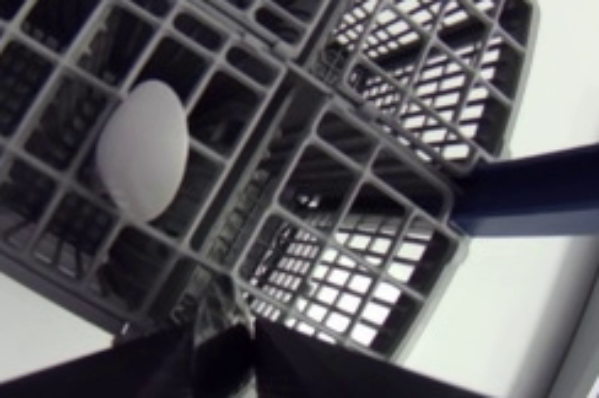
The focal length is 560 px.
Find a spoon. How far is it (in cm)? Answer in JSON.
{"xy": [143, 151], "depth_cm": 9.6}
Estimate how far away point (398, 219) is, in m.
0.142
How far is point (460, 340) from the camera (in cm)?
28.6
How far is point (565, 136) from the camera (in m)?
0.313
